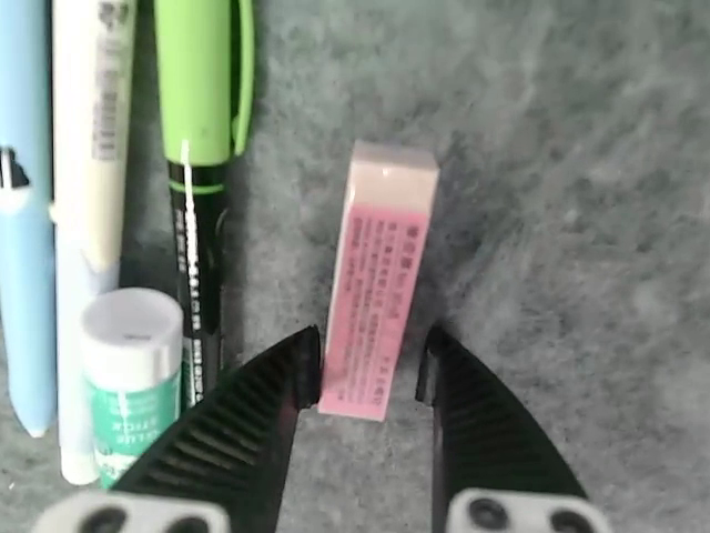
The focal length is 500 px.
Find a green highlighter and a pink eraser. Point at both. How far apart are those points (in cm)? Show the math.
Green highlighter: pixel (201, 78), depth ≈ 8.7 cm
Pink eraser: pixel (379, 279), depth ≈ 9.7 cm
Difference across the image ≈ 4.7 cm
Depth difference = 9.7 − 8.7 = 1.0 cm
Straight-line distance = √(difference across the image² + depth difference²) = √(4.7² + 1.0²) = 4.8 cm
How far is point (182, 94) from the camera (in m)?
0.088
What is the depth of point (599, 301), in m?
0.113
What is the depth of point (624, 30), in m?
0.087
